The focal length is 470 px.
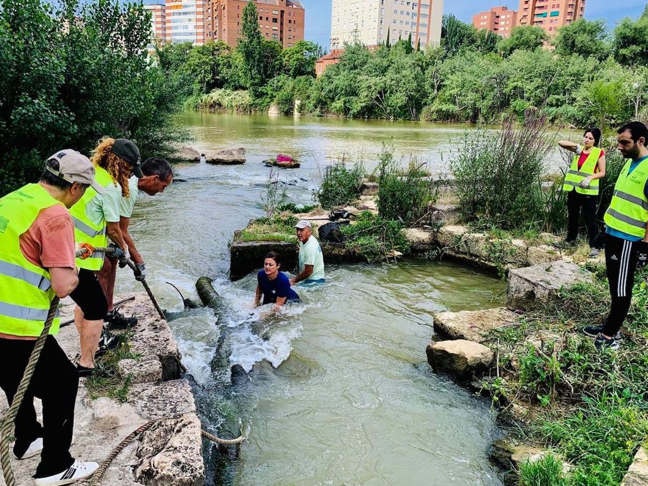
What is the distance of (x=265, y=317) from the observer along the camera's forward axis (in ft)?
20.2

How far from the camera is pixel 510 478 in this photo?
3.48 m

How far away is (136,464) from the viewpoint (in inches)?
113

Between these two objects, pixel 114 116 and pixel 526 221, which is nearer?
pixel 526 221

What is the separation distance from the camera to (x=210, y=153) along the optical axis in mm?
21153

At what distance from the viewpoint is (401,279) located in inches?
303

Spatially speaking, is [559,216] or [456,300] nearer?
[456,300]

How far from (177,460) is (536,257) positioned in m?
6.38

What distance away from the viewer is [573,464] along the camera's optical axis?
3.40 meters

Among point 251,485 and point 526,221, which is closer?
point 251,485

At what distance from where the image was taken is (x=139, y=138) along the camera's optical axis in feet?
55.1

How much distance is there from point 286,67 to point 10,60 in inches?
2484

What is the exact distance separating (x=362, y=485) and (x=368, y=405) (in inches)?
39.9

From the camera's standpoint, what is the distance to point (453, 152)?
69.6 ft

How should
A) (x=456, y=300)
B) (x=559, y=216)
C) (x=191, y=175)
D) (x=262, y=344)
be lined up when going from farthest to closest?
1. (x=191, y=175)
2. (x=559, y=216)
3. (x=456, y=300)
4. (x=262, y=344)

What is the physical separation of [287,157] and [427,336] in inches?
572

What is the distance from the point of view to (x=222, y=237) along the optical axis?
32.3 ft

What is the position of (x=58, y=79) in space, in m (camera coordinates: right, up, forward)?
(-6.01, 3.69, 10.52)

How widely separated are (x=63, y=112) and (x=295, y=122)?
3469 centimetres

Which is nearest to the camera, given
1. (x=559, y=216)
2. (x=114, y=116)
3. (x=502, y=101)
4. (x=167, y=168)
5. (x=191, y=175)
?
(x=167, y=168)

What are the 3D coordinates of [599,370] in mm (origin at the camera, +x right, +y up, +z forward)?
(2418, -1113, 4246)

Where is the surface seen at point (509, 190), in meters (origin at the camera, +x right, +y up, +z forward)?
(3.33, 0.94, 8.65)

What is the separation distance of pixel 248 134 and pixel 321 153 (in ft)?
33.6
